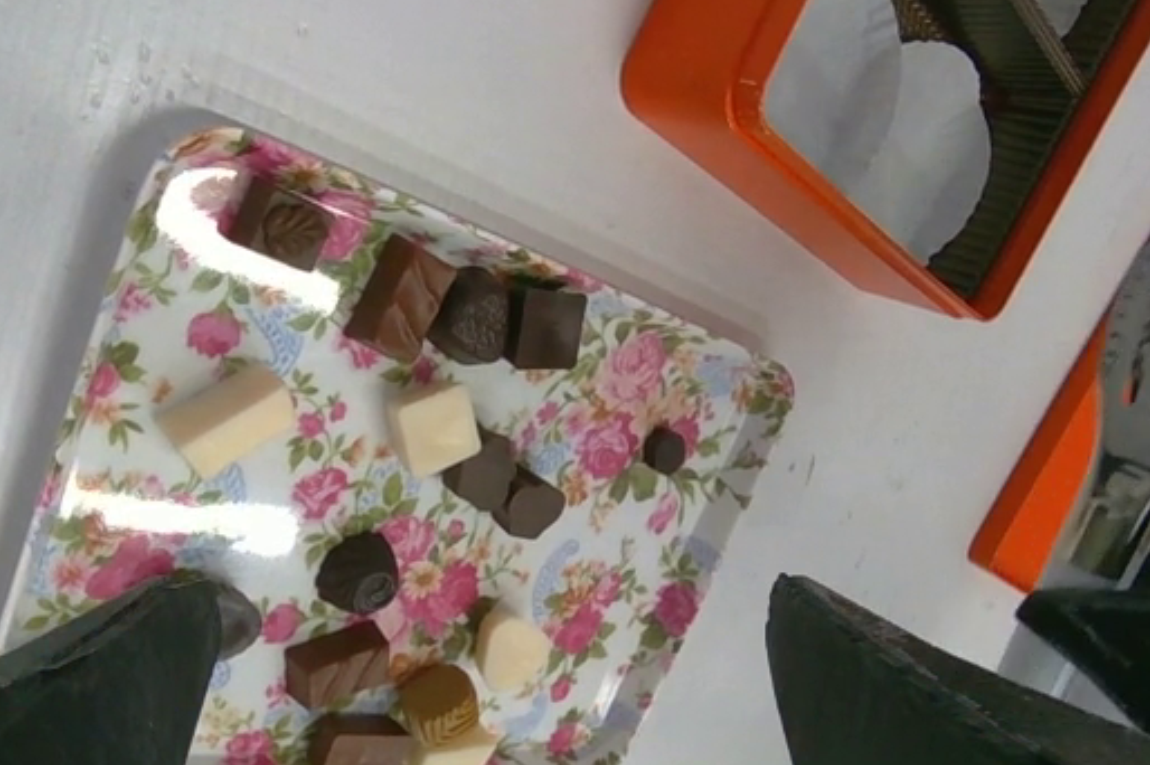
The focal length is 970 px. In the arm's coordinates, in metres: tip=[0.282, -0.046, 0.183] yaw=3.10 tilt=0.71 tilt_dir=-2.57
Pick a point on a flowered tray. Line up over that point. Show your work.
Flowered tray: pixel (211, 309)
Going straight down, the gripper lands at: (146, 300)
Offset right in the picture ≈ 0.018 m
Offset up in the picture ≈ -0.006 m
Picture right, in the arm's axes = (cos(yaw), sin(yaw)) = (cos(3.10), sin(3.10)) = (-0.999, 0.042)
Picture up, in the arm's axes = (-sin(yaw), cos(yaw)) = (-0.042, -0.999)
Move = offset right × picture right + offset up × picture up = 0.018 × (-0.999, 0.042) + (-0.006) × (-0.042, -0.999) = (-0.018, 0.007) m
Goal = tip + move = (0.282, -0.046) + (-0.018, 0.007) = (0.264, -0.039) m
Distance to move = √((-0.018)² + 0.007²) = 0.019 m
Lined up already (within 0.02 m)? 0.019 < 0.02, so yes
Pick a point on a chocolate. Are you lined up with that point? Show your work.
Chocolate: pixel (410, 282)
Going straight down, the gripper lands at: (146, 300)
Offset right in the picture ≈ 0.077 m
Offset up in the picture ≈ -0.006 m
Picture right, in the arm's axes = (cos(yaw), sin(yaw)) = (cos(3.10), sin(3.10)) = (-0.999, 0.042)
Picture up, in the arm's axes = (-sin(yaw), cos(yaw)) = (-0.042, -0.999)
Move = offset right × picture right + offset up × picture up = 0.077 × (-0.999, 0.042) + (-0.006) × (-0.042, -0.999) = (-0.077, 0.009) m
Goal = tip + move = (0.282, -0.046) + (-0.077, 0.009) = (0.205, -0.037) m
Distance to move = √((-0.077)² + 0.009²) = 0.078 m
Lined up (within 0.02 m)? 0.078 ≥ 0.02, so no
